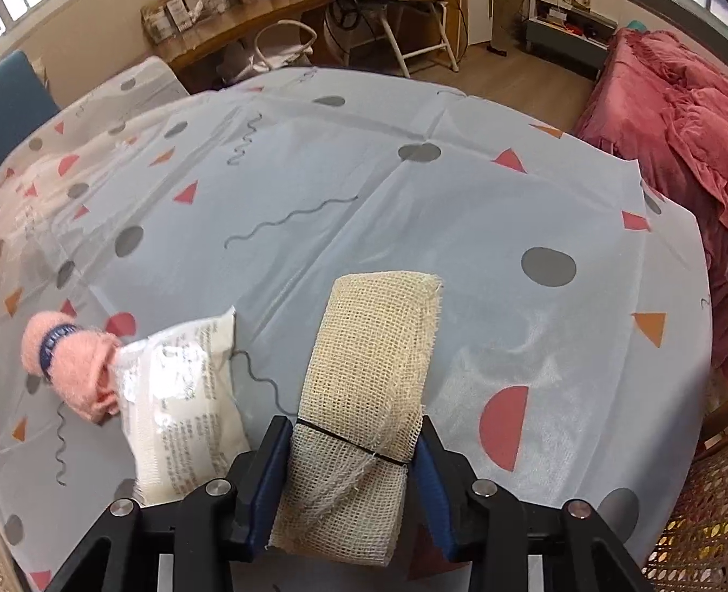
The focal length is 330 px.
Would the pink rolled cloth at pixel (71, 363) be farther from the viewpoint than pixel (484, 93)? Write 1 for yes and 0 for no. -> 0
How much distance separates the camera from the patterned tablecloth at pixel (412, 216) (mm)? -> ~188 mm
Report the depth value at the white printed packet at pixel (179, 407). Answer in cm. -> ~12.1 cm
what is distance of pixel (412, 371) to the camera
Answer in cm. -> ~10.2 cm
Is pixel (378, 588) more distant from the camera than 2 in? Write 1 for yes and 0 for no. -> 1
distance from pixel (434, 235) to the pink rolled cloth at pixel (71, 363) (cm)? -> ~21.9 cm
